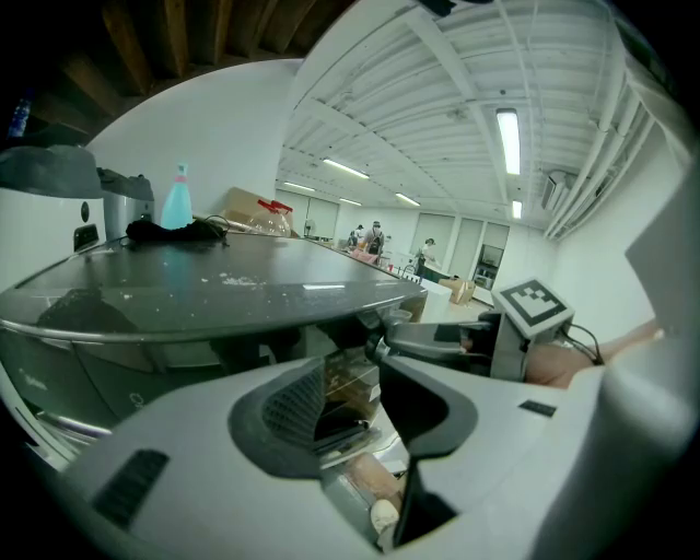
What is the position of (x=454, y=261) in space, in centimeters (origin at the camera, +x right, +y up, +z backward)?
(324.1, 49.6, -466.3)

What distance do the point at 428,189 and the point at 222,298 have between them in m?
4.923

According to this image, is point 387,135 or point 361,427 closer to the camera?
point 361,427

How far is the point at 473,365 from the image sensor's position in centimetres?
11.5

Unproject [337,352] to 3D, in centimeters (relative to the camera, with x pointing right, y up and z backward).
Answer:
(-1.2, -6.7, -13.9)

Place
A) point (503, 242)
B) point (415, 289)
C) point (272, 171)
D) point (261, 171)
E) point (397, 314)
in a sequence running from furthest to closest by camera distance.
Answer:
point (503, 242) → point (272, 171) → point (261, 171) → point (415, 289) → point (397, 314)

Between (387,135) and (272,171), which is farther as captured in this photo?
(387,135)

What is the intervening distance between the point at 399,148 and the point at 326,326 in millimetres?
3437

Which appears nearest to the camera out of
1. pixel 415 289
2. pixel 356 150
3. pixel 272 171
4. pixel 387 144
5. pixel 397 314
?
pixel 397 314

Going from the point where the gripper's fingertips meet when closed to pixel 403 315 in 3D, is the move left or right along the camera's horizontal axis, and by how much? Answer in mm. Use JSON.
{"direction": "right", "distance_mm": 60}

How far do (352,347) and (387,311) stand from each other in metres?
0.055

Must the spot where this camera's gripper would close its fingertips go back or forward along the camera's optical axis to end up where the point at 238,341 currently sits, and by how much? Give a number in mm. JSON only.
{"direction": "back", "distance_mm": 27}

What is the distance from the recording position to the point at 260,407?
57mm

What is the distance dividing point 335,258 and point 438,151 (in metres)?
3.150

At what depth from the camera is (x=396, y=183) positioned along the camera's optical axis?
406.2cm

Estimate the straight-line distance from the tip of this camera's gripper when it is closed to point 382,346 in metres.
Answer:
0.078

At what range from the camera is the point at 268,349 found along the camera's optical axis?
96 mm

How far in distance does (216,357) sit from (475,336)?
0.200m

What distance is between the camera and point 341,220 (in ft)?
18.233

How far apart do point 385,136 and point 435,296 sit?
278.5 cm

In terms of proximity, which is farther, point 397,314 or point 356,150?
point 356,150

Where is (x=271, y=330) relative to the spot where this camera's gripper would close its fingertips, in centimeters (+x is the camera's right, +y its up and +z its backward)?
(-5.8, 2.0, 1.5)

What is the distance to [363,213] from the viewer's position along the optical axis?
5277 millimetres

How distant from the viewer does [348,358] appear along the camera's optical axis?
0.152 metres

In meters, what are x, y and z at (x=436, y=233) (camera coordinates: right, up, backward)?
(2.708, 1.397, -4.762)

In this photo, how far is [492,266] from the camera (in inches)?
160.18

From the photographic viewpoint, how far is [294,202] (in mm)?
5334
